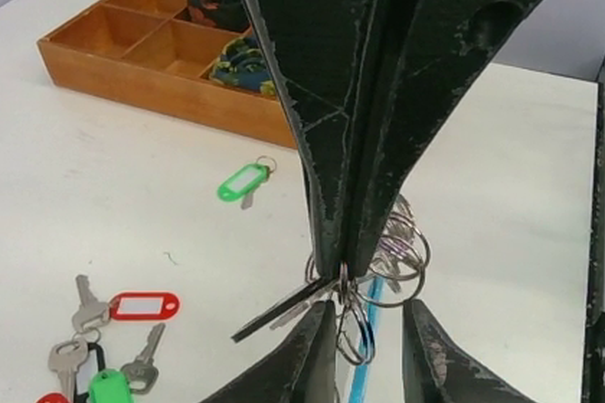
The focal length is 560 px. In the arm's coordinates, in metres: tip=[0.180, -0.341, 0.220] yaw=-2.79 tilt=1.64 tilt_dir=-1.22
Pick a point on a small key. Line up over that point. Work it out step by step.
Small key: pixel (68, 354)
Spot straight below the gripper: (367, 310)
Error right in the image ≈ -0.192 m
Error up in the image ≈ 0.109 m (as if seen from straight overhead; perspective puts the point's pixel below the landing spot)
Image right, in the arm's axes = (cos(yaw), sin(yaw)) = (cos(-2.79), sin(-2.79)) = (-0.939, -0.344)
Image up, in the arm's axes = (-sin(yaw), cos(yaw)) = (0.344, -0.939)
Move = error right × image right + error up × image up = -0.192 × (-0.939, -0.344) + 0.109 × (0.344, -0.939) = (0.218, -0.036) m
Target = tip + move = (0.180, -0.341) + (0.218, -0.036) = (0.398, -0.377) m
Length of the move = √(0.218² + (-0.036)²) = 0.221 m
Lined up to begin with (within 0.02 m)? 0.221 ≥ 0.02, so no
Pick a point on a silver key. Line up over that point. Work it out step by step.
Silver key: pixel (94, 314)
Spot straight below the gripper: (367, 310)
Error right in the image ≈ -0.187 m
Error up in the image ≈ 0.142 m
Image right, in the arm's axes = (cos(yaw), sin(yaw)) = (cos(-2.79), sin(-2.79)) = (-0.939, -0.344)
Image up, in the arm's axes = (-sin(yaw), cos(yaw)) = (0.344, -0.939)
Move = error right × image right + error up × image up = -0.187 × (-0.939, -0.344) + 0.142 × (0.344, -0.939) = (0.224, -0.069) m
Target = tip + move = (0.180, -0.341) + (0.224, -0.069) = (0.404, -0.410) m
Length of the move = √(0.224² + (-0.069)²) = 0.234 m
Lined up to begin with (within 0.02 m)? 0.234 ≥ 0.02, so no
